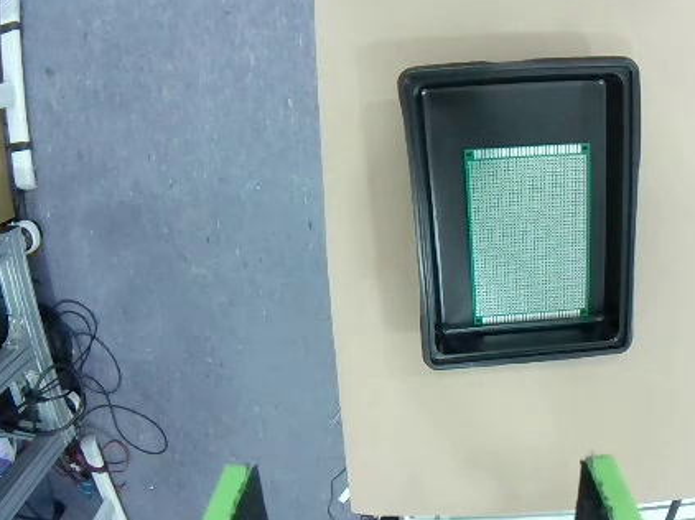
The width across the thin green rectangular circuit board works out to 7.7 centimetres.
The distance between the lens and the thin green rectangular circuit board is 37.9 centimetres.
